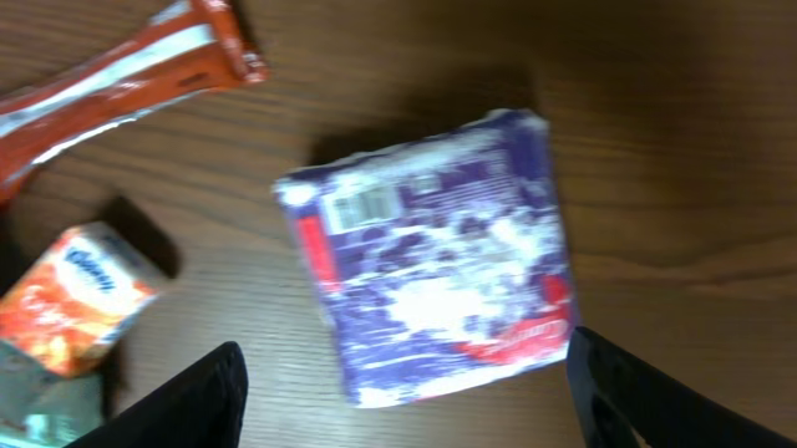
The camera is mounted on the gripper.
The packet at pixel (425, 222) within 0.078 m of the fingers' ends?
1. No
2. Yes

1.

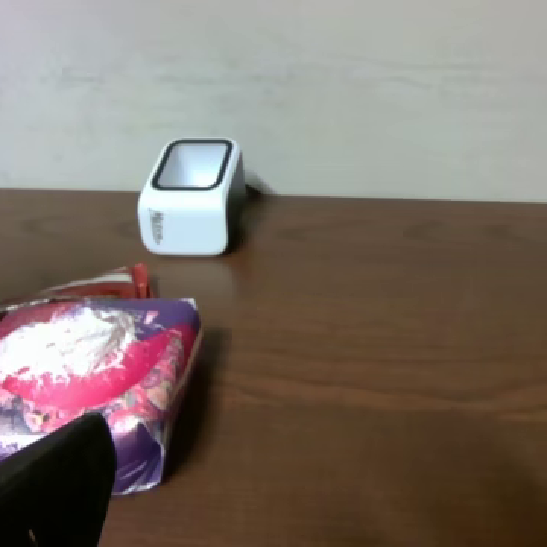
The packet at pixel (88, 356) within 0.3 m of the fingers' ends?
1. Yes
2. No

1.

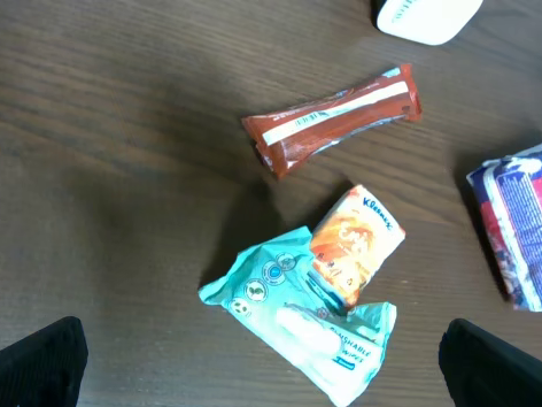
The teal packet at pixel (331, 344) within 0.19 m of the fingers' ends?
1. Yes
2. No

1.

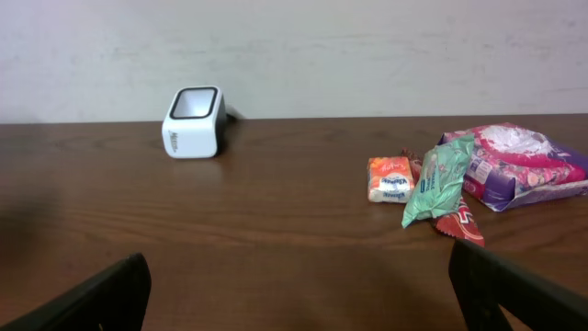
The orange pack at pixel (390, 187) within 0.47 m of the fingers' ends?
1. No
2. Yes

2.

